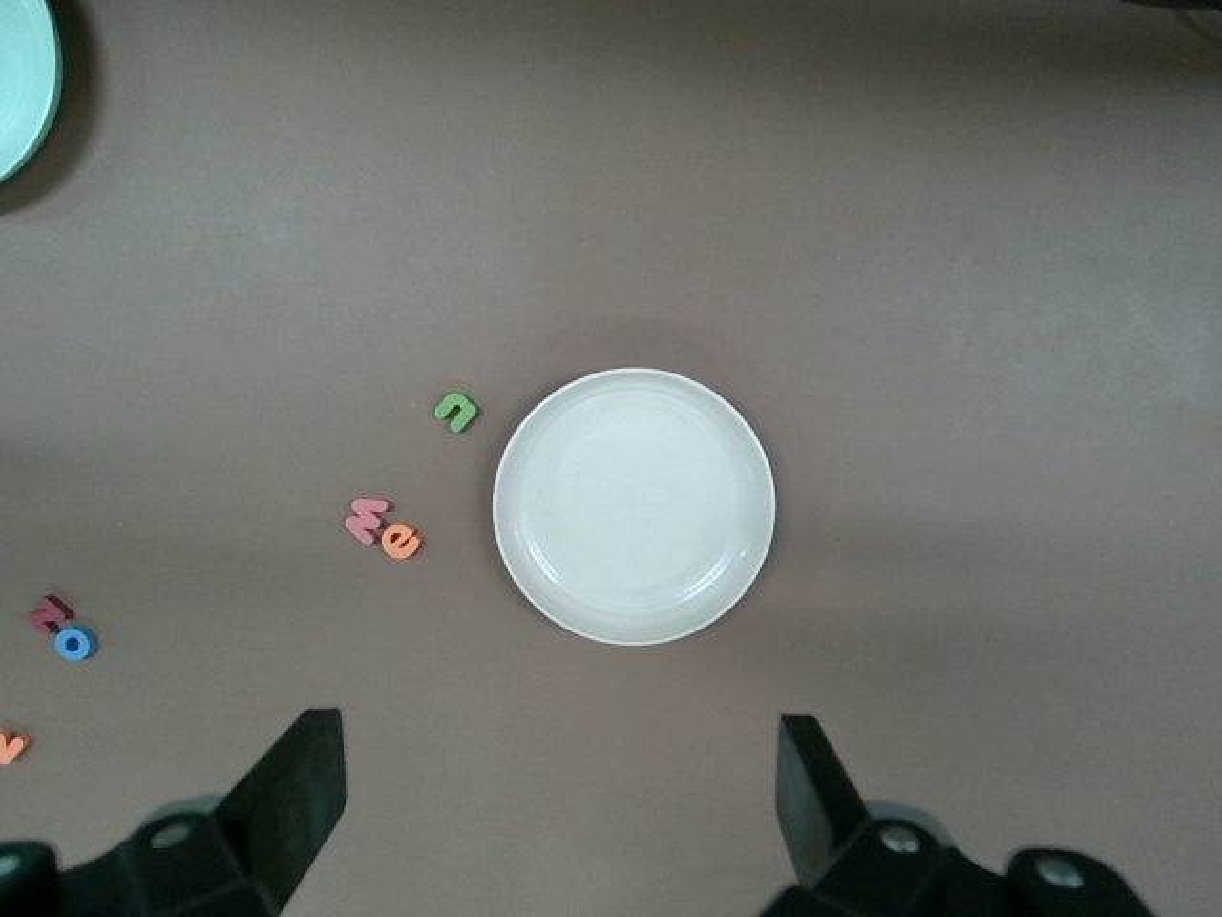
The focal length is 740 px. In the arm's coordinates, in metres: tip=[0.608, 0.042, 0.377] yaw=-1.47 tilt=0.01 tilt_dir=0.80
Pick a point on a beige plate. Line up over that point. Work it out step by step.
Beige plate: at (634, 505)
Where the gripper would land: (598, 487)
Gap right in the picture ~ 0.026 m
Gap up in the picture ~ -0.014 m
Picture right, in the arm's axes = (cos(yaw), sin(yaw)) = (cos(-1.47), sin(-1.47)) = (0.101, -0.995)
Picture up, in the arm's axes = (-sin(yaw), cos(yaw)) = (0.995, 0.101)
Move = gap right * picture right + gap up * picture up = 0.026 * (0.101, -0.995) + (-0.014) * (0.995, 0.101) = (-0.011, -0.027) m
Goal = tip + move = (0.608, 0.042) + (-0.011, -0.027) = (0.597, 0.015) m
Distance to move = sqrt((-0.011)**2 + (-0.027)**2) = 0.029 m
Lined up already (within 0.02 m)? 0.029 >= 0.02, so no
